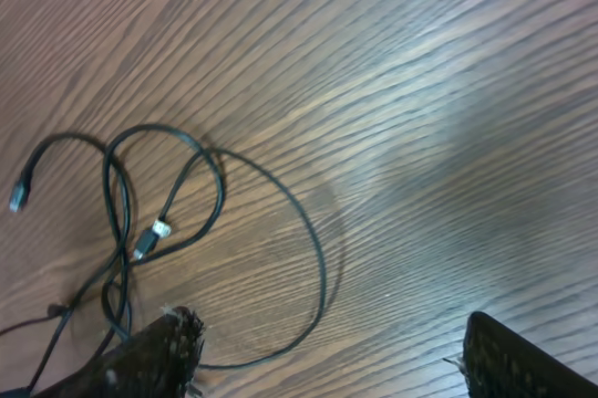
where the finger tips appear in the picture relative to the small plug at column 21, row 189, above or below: below
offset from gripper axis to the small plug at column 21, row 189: left: 0.293 m / down: 0.059 m
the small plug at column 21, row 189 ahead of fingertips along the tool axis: 0.228 m
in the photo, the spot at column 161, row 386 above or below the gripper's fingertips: below
